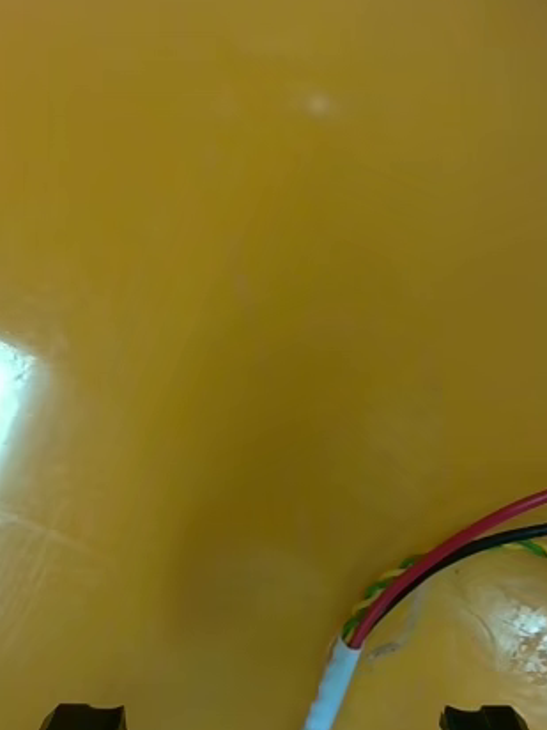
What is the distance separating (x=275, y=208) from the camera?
4.04 inches

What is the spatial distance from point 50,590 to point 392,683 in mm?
64

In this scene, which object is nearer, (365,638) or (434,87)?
(434,87)

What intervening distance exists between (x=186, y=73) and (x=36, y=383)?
5.2 centimetres

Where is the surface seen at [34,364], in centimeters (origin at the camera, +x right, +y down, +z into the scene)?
(-3.7, 0.0, 10.9)

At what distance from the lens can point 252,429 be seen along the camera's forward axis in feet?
0.370

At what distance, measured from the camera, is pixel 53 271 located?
0.345 feet

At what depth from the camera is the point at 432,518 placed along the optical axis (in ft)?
0.386

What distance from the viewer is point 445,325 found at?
0.108m

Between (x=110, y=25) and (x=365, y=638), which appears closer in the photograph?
(x=110, y=25)

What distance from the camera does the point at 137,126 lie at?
0.326 feet

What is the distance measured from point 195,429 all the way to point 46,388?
0.079 ft

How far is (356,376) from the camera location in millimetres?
110

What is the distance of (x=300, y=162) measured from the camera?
0.331 ft

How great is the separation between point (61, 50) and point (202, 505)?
7.1 centimetres

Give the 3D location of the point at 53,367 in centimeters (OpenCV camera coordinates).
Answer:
(-3.4, 0.1, 10.9)

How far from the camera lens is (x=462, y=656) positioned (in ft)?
0.413

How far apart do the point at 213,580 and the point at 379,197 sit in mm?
70

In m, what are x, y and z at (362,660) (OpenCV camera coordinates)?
(0.016, 0.054, 0.126)

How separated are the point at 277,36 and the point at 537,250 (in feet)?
0.160
